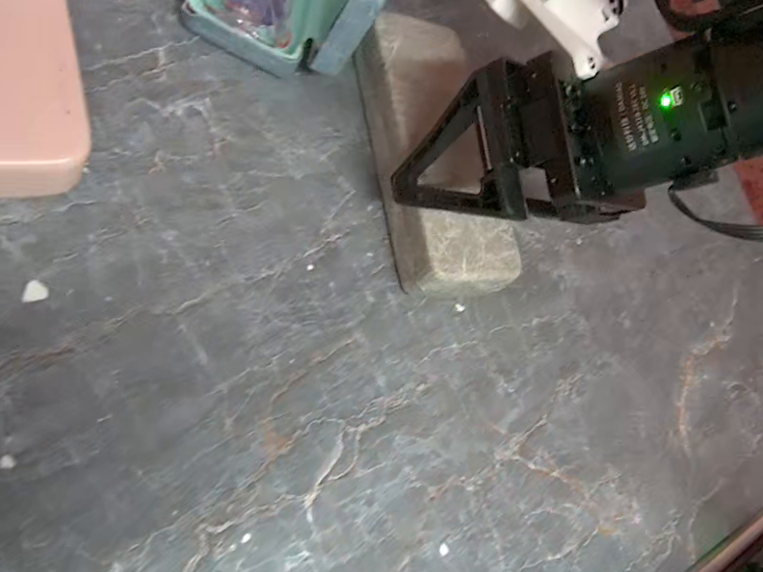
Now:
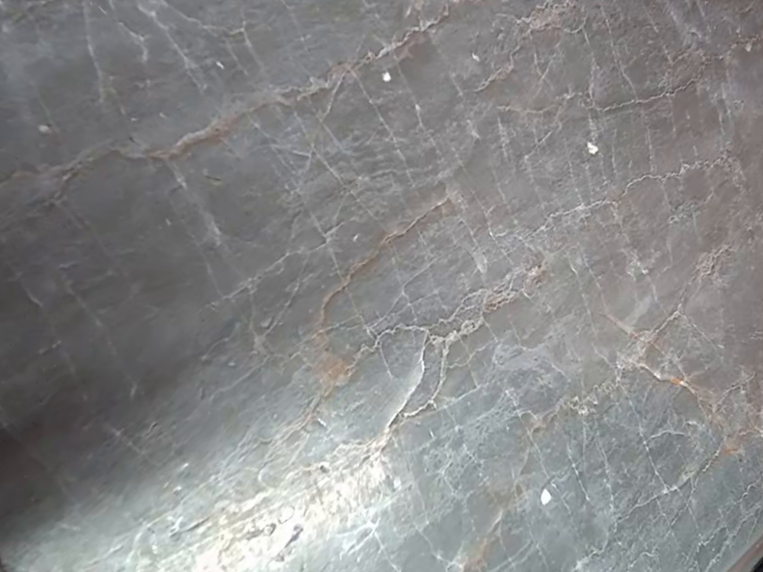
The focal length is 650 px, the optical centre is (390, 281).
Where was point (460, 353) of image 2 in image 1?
[368, 439]
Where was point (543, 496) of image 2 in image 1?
[442, 548]
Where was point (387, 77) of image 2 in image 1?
[311, 267]
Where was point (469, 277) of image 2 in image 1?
[372, 389]
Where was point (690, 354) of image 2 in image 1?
[559, 452]
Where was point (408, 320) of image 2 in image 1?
[330, 414]
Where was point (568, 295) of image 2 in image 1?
[450, 404]
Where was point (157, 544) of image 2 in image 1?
[160, 547]
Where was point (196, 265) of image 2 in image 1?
[190, 374]
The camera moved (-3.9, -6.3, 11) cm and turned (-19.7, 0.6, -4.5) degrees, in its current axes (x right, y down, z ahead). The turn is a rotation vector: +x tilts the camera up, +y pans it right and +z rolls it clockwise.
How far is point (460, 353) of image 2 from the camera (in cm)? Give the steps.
Same point in image 1: (368, 439)
Lens distortion: small, but non-square pixels can throw off triangulation
Depth by eye ~ 21.8 cm
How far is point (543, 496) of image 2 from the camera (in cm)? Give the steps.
Same point in image 1: (442, 548)
Lens distortion: small, but non-square pixels can throw off triangulation
Depth by eye ~ 23.6 cm
